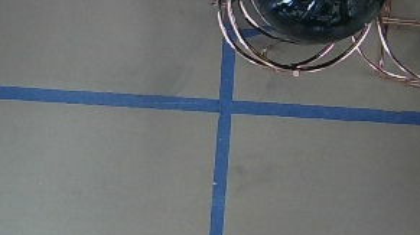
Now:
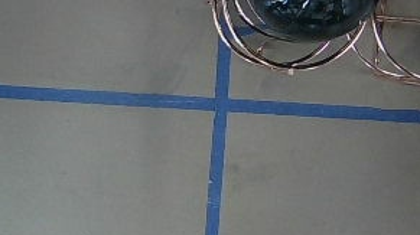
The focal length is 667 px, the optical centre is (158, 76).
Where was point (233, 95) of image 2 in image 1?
[237, 97]
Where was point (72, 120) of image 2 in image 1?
[77, 121]
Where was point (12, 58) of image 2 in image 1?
[17, 59]
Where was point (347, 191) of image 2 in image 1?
[351, 193]
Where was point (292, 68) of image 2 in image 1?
[296, 70]
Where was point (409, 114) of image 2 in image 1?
[413, 116]
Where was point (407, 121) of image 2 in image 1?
[412, 123]
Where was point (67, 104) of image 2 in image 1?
[71, 105]
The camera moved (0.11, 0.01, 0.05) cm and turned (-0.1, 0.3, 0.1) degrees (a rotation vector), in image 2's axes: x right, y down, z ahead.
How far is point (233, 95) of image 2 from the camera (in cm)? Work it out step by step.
Same point in image 1: (237, 97)
Lens distortion: small
With the camera's turn undone = (237, 97) rotated by (0.1, -0.3, -0.1) degrees = (233, 96)
Shift in y = 96 − 95 = 1 px, too small to triangulate
Depth ≈ 49.9 cm
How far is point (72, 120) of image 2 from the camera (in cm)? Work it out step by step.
Same point in image 1: (77, 121)
Lens distortion: small
With the camera's turn undone = (77, 121) rotated by (0.1, -0.3, -0.1) degrees = (74, 120)
Shift in x = 74 − 72 = 2 px, too small to triangulate
Depth ≈ 50.0 cm
